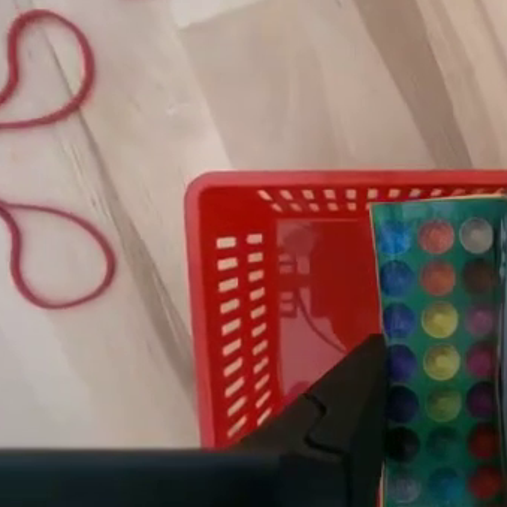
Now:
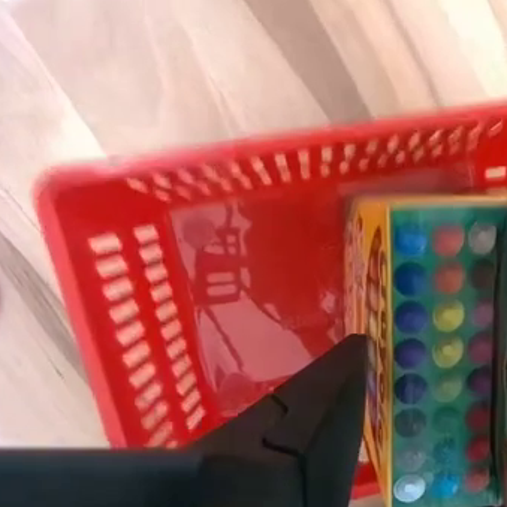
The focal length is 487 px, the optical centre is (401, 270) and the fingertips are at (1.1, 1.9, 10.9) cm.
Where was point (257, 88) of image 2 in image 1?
[372, 122]
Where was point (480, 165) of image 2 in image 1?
out of view
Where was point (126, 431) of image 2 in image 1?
[215, 418]
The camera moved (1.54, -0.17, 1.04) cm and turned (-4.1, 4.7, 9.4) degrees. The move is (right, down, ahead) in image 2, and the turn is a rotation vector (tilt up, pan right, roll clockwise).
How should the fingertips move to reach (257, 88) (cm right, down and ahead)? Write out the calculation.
Match in image 1: (372, 122)
Lens distortion: small
Without the rotation = (372, 122) rotated by (4.1, -4.7, -9.4) degrees = (303, 92)
Parallax in x = 303 − 257 = 46 px
Pixels from centre = 303 − 401 = -98 px
Depth = (focal length × move right − pixels from centre × move ahead) ÷ parallax = (487 × 1.54 − (-98) × 1.04) ÷ 46 = (749.98 − (-101.92)) ÷ 46 = 851.9 ÷ 46 = 18.5 cm
Right of the camera = (x − centre x) × depth ÷ focal length = (257 − 401) × 18.5 ÷ 487 = -5.5 cm
Down from the camera = (y − centre y) × depth ÷ focal length = (88 − 270) × 18.5 ÷ 487 = -6.9 cm
Offset = (right, down, depth) − fingertips = (-5.5, -6.9, 18.5) − (1.1, 1.9, 10.9) = (-6.6, -8.8, 7.6) cm
Between the fingers? no
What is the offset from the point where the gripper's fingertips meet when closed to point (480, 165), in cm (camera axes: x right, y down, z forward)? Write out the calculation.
Match in image 1: out of view, so can't triangulate
Estimated depth ≈ 18.7 cm
Right of the camera = (x − centre x) × depth ÷ focal length = (480 − 401) × 18.7 ÷ 487 = 3.0 cm
Down from the camera = (y − centre y) × depth ÷ focal length = (165 − 270) × 18.7 ÷ 487 = -4.0 cm
Offset = (right, down, depth) − fingertips = (3.0, -4.0, 18.7) − (1.1, 1.9, 10.9) = (1.9, -5.9, 7.8) cm
Between the fingers? no
